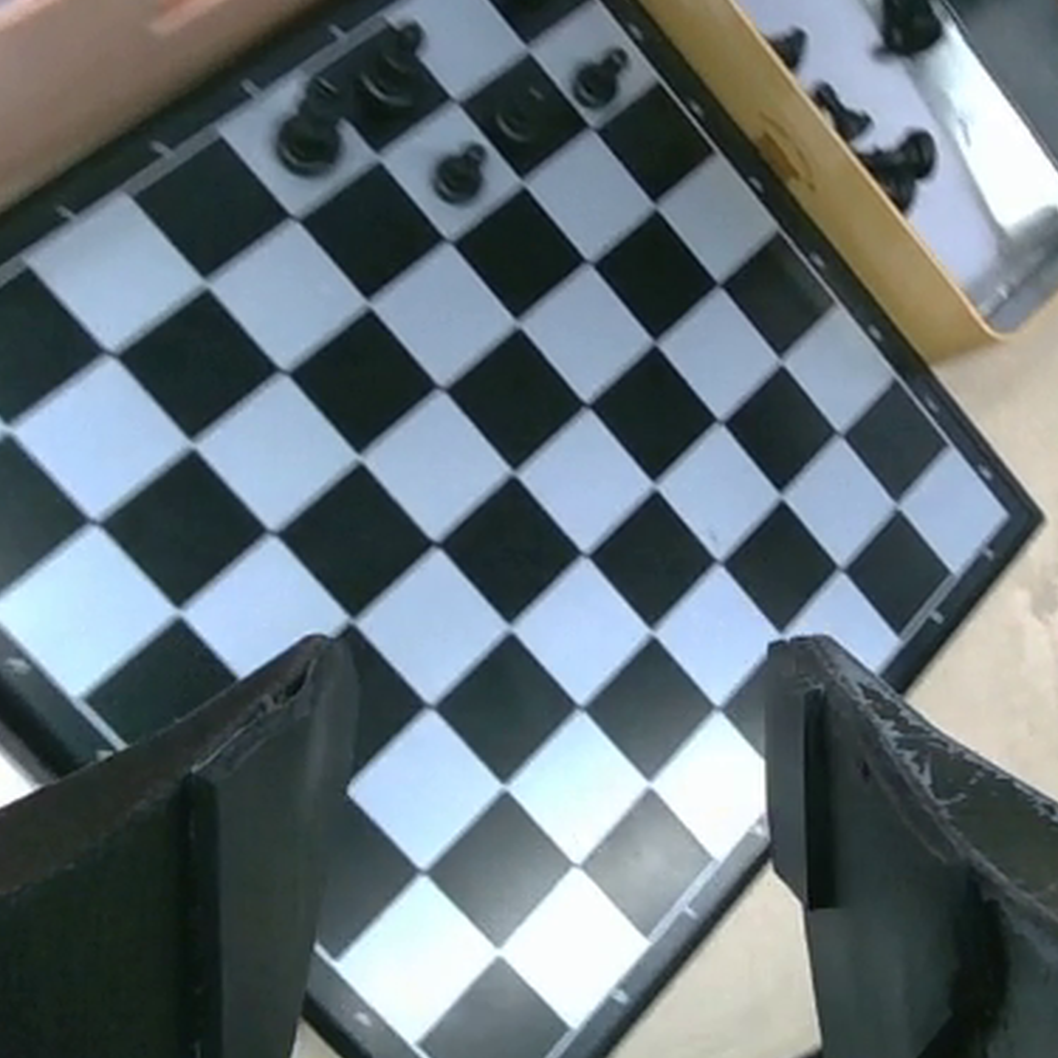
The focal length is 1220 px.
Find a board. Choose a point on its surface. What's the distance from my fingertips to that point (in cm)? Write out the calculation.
Where the fingertips would meet: at (574, 663), depth ~ 14.8 cm
Board: at (534, 433), depth ~ 36.1 cm
Forward = object depth - fingertip depth = 36.1 - 14.8 = 21.3 cm
Right of the fingertips ~ -2.3 cm
Down from the fingertips ~ -3.2 cm
Total distance = sqrt(forward**2 + right**2 + down**2) = sqrt(21.3**2 + (-2.3)**2 + (-3.2)**2) = 21.7 cm
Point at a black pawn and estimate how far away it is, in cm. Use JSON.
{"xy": [599, 77], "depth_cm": 37.9}
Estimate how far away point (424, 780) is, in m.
0.334
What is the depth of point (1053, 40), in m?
0.439
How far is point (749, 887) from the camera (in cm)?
37.2
